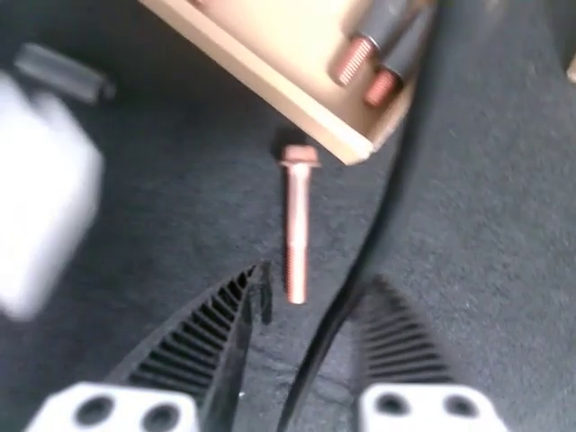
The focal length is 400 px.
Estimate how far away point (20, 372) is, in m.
0.194
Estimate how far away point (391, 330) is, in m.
0.094
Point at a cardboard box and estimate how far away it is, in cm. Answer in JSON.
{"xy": [288, 85], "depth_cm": 17.2}
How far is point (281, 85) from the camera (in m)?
0.172
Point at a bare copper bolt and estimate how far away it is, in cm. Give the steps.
Pixel: (295, 225)
Edges: (300, 144), (300, 303)
Size in pixels = 303 - 144 = 159 px
Physical size ≈ 7.7 cm
Distance from the camera = focal length · physical size / size in pixels = 400 · 7.7 / 159 = 19.4 cm
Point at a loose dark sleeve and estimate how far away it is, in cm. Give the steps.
Pixel: (64, 73)
Edges: (18, 54), (113, 97)
Size in pixels = √((113 - 18)² + (97 - 54)²) = 104 px
Physical size ≈ 4.9 cm
Distance from the camera = focal length · physical size / size in pixels = 400 · 4.9 / 104 = 18.8 cm
